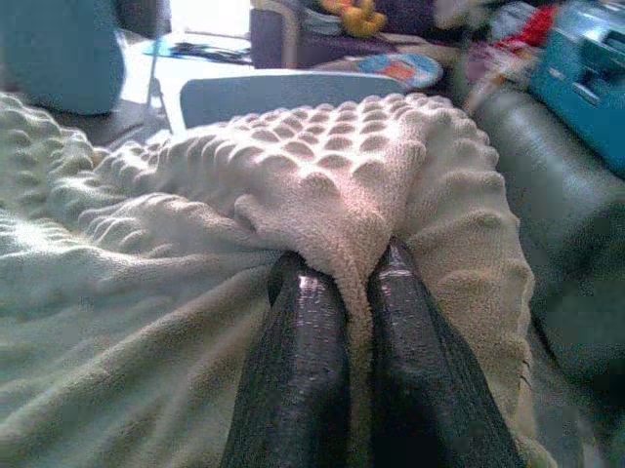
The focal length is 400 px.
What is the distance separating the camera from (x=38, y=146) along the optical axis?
0.19m

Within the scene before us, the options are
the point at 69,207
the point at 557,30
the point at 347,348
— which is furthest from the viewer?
the point at 557,30

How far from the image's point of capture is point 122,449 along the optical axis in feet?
0.27

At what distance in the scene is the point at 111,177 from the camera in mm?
174

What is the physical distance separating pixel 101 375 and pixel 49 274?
0.156 feet

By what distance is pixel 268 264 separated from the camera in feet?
0.33

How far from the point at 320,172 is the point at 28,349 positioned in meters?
0.09

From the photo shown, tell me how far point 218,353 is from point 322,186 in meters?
0.05

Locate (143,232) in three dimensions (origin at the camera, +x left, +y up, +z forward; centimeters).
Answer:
(5.5, -0.1, 12.8)

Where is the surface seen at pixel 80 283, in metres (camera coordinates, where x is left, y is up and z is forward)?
(0.067, -0.015, 0.114)

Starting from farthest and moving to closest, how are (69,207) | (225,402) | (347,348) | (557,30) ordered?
(557,30) > (69,207) > (225,402) > (347,348)

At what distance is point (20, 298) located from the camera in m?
0.12

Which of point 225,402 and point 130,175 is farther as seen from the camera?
point 130,175

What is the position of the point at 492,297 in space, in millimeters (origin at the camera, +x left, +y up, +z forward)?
(-43, -16, 94)

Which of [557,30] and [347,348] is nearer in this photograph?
[347,348]

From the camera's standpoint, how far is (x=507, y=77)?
130.4 centimetres

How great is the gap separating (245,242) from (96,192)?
0.329 ft

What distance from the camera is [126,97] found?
96.6 cm

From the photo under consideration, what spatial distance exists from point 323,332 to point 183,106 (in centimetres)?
57.7

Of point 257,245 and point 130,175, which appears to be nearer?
point 257,245

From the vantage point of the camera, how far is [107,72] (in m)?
0.87

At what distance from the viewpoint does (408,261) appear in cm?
7.8

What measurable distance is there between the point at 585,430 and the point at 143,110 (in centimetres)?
126.0
